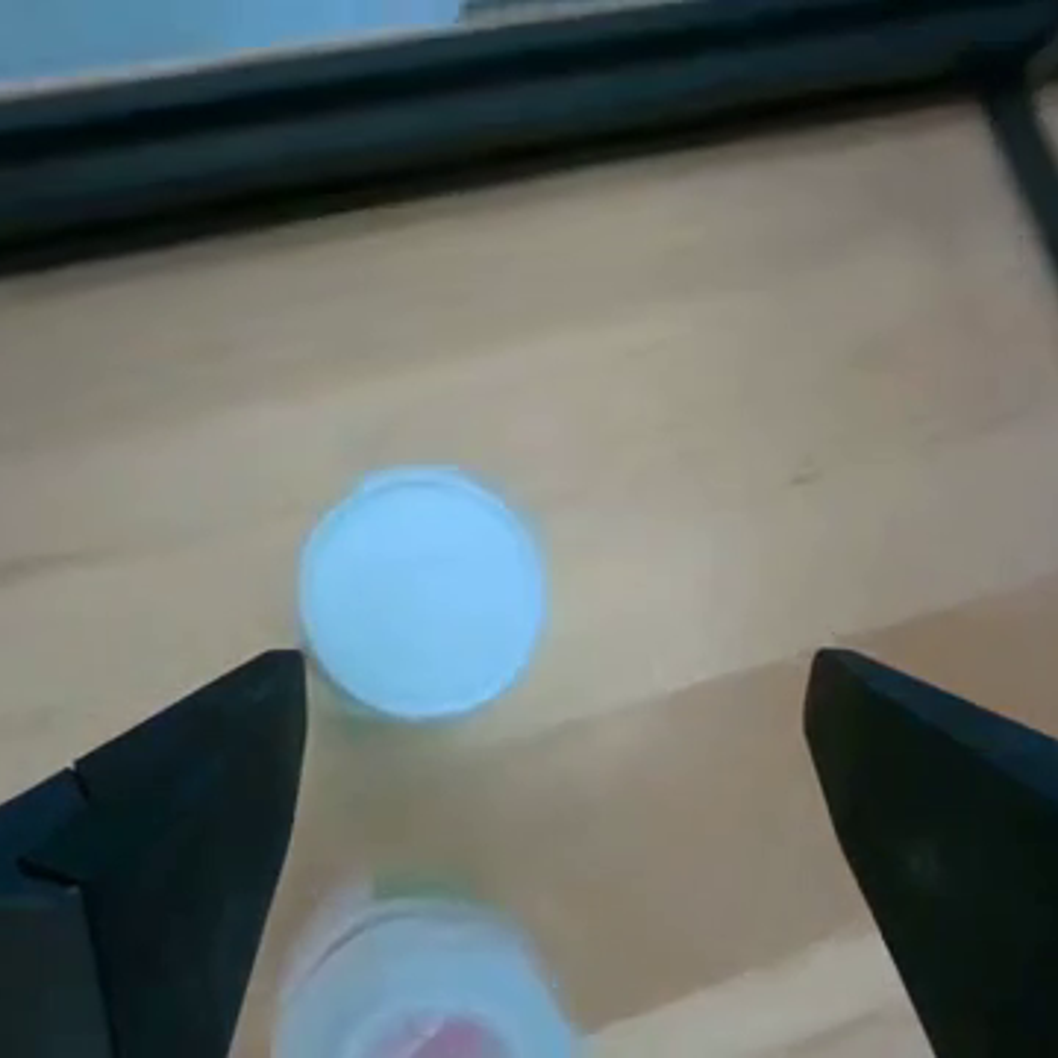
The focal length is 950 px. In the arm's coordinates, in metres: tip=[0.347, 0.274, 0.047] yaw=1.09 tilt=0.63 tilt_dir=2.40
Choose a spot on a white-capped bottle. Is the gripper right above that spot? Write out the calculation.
White-capped bottle: pixel (421, 592)
Where the gripper would land: (471, 730)
Error right in the picture ≈ -0.017 m
Error up in the picture ≈ 0.010 m
Picture right, in the arm's axes = (cos(yaw), sin(yaw)) = (cos(1.09), sin(1.09)) = (0.462, 0.887)
Picture up, in the arm's axes = (-sin(yaw), cos(yaw)) = (-0.887, 0.462)
Move = error right × picture right + error up × picture up = -0.017 × (0.462, 0.887) + 0.010 × (-0.887, 0.462) = (-0.017, -0.010) m
New position = tip + move = (0.347, 0.274) + (-0.017, -0.010) = (0.330, 0.264) m
Distance to move = √((-0.017)² + (-0.010)²) = 0.01972 m
Lined up (within 0.02 m)? 0.01972 < 0.02, so yes
